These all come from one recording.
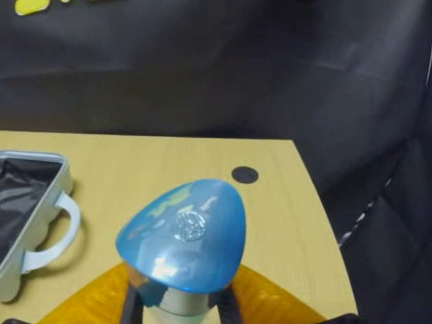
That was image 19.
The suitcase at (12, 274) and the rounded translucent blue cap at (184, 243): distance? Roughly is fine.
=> ~397 mm
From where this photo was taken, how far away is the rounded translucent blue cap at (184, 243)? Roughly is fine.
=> ~87 mm
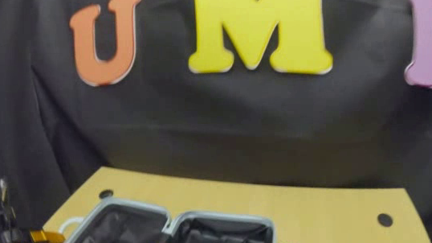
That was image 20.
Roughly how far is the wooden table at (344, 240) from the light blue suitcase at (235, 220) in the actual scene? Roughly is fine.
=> ~270 mm
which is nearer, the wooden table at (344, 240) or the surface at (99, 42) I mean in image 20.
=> the wooden table at (344, 240)
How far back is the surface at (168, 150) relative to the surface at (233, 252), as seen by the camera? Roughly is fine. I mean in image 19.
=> ~624 mm
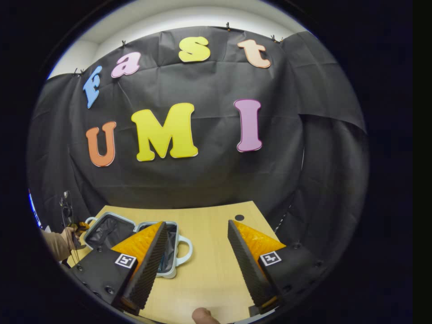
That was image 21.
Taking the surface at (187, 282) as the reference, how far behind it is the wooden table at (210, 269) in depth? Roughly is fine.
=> ~75 mm
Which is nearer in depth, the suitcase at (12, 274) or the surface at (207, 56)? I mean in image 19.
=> the suitcase at (12, 274)
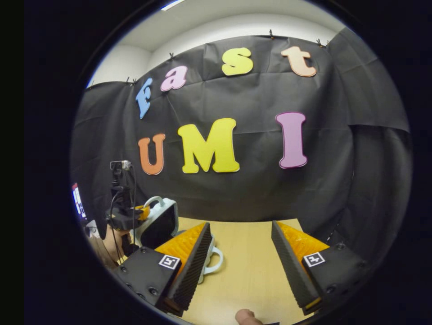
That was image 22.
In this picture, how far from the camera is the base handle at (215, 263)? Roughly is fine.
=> ~522 mm
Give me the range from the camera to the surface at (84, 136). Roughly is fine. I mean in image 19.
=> ~751 mm
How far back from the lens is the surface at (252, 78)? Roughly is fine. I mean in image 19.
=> ~688 mm
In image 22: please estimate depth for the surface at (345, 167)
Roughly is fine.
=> ~620 mm
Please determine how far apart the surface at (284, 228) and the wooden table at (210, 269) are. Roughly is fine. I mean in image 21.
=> ~955 mm
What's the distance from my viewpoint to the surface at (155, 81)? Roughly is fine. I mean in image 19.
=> ~678 mm
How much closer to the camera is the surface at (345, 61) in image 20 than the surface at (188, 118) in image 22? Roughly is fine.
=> 243 mm
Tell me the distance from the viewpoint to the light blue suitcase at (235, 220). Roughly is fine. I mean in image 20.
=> ~537 mm
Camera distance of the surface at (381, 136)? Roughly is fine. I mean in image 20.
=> ~643 mm
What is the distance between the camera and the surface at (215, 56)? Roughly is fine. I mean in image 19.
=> ~648 mm
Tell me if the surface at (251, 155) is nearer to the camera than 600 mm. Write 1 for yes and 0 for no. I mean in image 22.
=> 0
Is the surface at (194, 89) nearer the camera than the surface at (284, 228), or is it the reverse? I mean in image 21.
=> the surface at (194, 89)
